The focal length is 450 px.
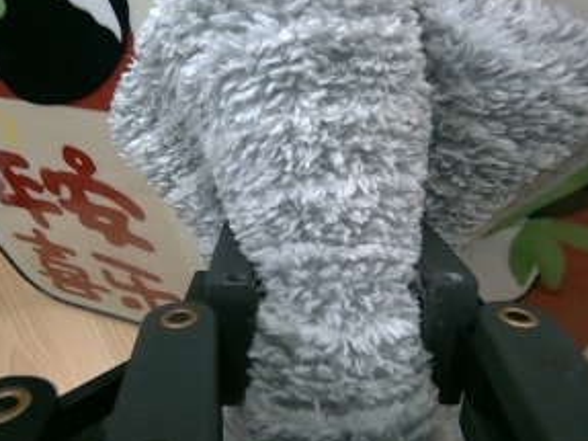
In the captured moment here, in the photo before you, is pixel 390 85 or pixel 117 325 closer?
pixel 390 85

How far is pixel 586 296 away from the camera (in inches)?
5.28

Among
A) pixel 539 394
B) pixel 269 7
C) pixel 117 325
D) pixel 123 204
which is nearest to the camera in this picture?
pixel 539 394

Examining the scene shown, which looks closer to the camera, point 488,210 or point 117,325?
point 488,210

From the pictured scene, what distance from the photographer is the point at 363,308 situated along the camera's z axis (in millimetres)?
78

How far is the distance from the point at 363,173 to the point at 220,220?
0.044 meters

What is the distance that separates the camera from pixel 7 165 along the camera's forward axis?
0.188 m

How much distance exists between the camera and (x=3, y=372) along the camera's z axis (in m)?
0.267

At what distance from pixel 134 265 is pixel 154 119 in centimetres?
13.5

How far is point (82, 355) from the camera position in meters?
0.261

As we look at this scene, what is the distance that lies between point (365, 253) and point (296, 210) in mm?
14

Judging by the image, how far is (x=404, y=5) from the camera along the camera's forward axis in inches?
2.98

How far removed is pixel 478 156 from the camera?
8.9 centimetres

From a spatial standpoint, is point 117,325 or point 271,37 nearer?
point 271,37

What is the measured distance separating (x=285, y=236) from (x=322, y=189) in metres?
0.011

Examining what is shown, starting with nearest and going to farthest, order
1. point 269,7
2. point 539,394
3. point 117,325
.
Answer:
1. point 539,394
2. point 269,7
3. point 117,325

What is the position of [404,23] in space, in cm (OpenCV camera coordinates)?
(1.9, -3.3, 7.6)

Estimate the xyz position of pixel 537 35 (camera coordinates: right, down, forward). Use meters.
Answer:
(0.041, -0.031, 0.076)

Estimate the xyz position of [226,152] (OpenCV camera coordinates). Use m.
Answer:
(-0.013, -0.013, 0.083)

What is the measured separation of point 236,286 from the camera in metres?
0.078

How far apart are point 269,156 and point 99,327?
0.234m

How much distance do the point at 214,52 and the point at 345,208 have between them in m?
0.036

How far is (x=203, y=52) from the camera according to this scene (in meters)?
0.080
